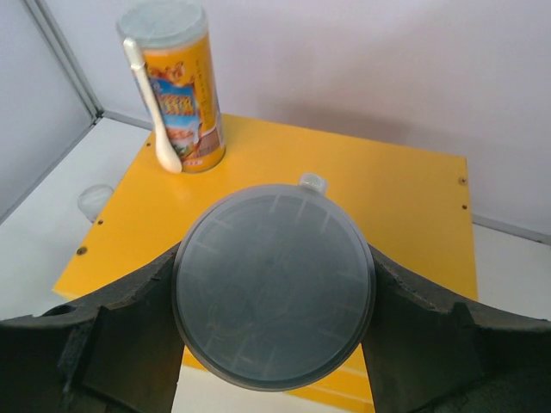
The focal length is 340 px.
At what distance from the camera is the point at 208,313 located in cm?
10.4

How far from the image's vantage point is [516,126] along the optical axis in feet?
1.822

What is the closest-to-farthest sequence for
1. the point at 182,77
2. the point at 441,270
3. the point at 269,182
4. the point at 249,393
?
1. the point at 182,77
2. the point at 441,270
3. the point at 269,182
4. the point at 249,393

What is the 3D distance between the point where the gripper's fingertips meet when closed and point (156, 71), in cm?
17.4

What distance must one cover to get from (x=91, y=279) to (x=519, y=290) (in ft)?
2.451

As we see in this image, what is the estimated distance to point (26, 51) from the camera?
0.715 meters

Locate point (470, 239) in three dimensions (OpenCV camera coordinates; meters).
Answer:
(0.177, 0.031, 0.308)

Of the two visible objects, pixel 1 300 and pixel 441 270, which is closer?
pixel 441 270

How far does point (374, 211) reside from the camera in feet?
1.063

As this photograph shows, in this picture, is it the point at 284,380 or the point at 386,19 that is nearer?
the point at 284,380

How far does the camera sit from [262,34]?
1.918ft

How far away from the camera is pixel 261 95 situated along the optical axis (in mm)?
694

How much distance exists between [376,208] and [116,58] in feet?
2.322

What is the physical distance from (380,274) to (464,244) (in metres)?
0.243

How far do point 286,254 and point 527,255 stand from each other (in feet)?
2.618

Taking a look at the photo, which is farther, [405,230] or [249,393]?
[249,393]

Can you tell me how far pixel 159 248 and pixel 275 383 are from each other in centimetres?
22.4

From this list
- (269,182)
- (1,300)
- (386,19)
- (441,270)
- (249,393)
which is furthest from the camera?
(1,300)

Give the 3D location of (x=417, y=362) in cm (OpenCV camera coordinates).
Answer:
(3.3, 3.7, 7.9)

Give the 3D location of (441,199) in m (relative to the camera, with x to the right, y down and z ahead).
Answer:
(0.162, -0.007, 0.333)

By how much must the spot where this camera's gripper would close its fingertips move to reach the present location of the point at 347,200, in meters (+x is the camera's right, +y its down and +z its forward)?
(0.070, -0.023, 0.181)

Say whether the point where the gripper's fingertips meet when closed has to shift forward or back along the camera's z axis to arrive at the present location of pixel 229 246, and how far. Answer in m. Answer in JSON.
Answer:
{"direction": "back", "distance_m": 0.041}

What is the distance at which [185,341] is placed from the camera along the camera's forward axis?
10.5 cm

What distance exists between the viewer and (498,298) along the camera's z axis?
0.650 meters

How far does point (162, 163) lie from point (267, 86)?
1.350 ft

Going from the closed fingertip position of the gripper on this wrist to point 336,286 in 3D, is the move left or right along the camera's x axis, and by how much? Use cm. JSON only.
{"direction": "right", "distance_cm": 2.0}

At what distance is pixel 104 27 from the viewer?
69.3 centimetres
